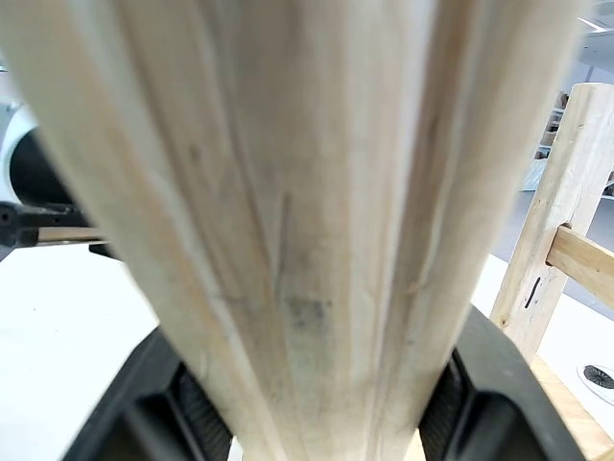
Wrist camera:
Distance of the surface at (16, 139) from the lens?

12.8 cm.

Is the surface at (90, 331) more in the foreground than the surface at (128, 133)?

No.

Can you tell if the surface at (378, 152) is more than 7 cm away from the camera?

No.

Which lies at the greater depth: the surface at (437, 58) or the surface at (551, 241)?

The surface at (551, 241).

How far do you reckon the surface at (378, 152) is from the surface at (565, 250)?

21.9 cm.

Distance of the surface at (565, 250) from the lens?

19.1 cm.

